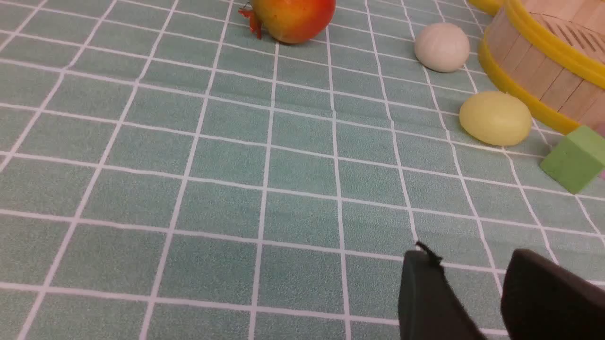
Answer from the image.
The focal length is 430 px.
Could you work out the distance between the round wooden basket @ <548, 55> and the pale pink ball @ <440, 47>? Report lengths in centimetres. 9.2
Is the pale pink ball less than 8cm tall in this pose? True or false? true
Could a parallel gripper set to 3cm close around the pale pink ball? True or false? false
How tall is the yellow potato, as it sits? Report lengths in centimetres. 3.4
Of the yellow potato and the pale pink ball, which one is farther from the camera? pale pink ball
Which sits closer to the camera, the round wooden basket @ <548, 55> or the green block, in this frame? green block
